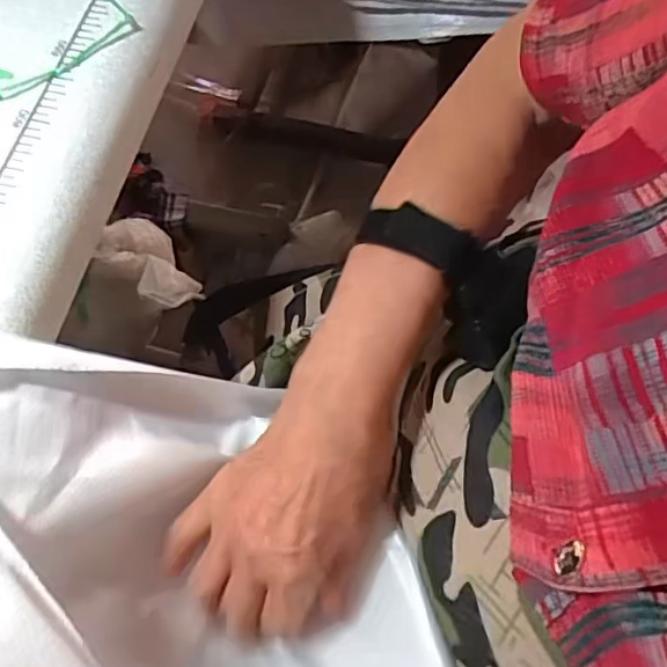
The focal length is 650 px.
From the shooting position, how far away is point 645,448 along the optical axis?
0.220 m

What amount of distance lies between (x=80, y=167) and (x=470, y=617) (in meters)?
0.289

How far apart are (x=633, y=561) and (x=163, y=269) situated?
396 millimetres

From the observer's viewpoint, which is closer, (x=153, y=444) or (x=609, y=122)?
(x=609, y=122)

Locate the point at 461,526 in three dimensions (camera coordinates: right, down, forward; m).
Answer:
(0.060, 0.090, 0.308)

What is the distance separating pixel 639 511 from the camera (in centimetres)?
21.4

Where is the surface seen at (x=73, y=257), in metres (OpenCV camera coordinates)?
(-0.128, -0.038, 0.319)

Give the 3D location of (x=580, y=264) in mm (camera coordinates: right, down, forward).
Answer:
(95, -27, 246)

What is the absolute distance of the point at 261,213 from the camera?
0.981 m

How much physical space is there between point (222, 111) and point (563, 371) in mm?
916

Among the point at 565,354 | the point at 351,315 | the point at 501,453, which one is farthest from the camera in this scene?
the point at 351,315

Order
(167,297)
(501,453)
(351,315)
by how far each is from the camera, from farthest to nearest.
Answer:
(167,297)
(351,315)
(501,453)

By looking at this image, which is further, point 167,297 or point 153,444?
point 167,297

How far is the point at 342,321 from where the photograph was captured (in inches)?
12.99

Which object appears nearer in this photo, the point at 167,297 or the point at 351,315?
the point at 351,315

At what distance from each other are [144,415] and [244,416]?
2.46 inches

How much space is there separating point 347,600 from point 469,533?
0.087m

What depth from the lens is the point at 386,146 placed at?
3.450 feet

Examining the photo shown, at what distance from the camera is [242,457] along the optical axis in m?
0.345

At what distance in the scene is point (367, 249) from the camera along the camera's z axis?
0.337m

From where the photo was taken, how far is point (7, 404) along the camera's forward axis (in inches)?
11.40

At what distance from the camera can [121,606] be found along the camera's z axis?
33.8cm

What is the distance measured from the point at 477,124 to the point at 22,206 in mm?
228
